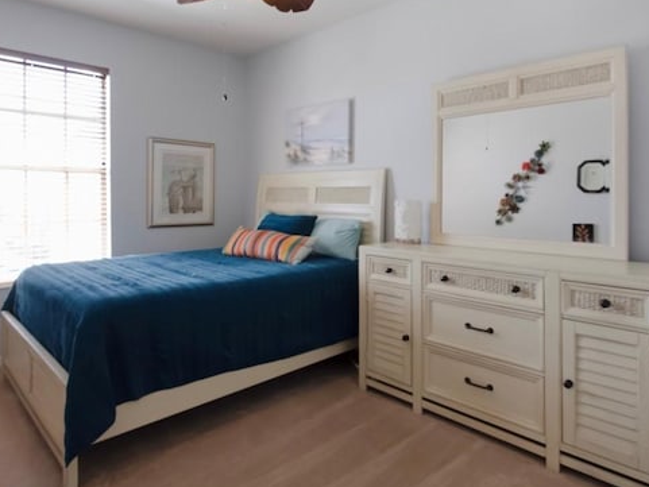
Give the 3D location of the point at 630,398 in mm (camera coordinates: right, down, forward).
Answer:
(1225, 621, 1862)

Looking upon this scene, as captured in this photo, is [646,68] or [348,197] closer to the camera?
[646,68]

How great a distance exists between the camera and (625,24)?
2343 millimetres

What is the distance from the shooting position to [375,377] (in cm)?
288

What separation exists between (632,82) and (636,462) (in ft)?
5.73

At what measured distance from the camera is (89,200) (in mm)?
3837

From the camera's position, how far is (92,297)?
2.09m

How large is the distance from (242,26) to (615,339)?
3.51m

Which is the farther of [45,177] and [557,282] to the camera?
[45,177]

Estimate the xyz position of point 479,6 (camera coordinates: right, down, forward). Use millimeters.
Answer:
(954, -1459, 2916)

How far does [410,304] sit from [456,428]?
69 centimetres

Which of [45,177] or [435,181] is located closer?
[435,181]

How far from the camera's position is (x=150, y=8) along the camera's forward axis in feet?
11.7

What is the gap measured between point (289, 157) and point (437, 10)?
174 cm

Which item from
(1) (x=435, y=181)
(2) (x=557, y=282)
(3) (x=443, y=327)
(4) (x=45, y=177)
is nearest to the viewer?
(2) (x=557, y=282)

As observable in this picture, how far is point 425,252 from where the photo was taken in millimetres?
2615

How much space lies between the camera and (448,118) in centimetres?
299

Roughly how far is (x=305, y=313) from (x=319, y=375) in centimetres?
61

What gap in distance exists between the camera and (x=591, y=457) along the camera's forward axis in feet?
6.46

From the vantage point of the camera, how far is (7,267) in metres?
3.45

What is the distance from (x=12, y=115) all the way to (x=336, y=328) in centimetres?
281

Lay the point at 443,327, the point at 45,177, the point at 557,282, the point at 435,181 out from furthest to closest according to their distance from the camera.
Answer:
the point at 45,177
the point at 435,181
the point at 443,327
the point at 557,282

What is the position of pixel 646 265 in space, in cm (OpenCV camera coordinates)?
(150, 10, 218)
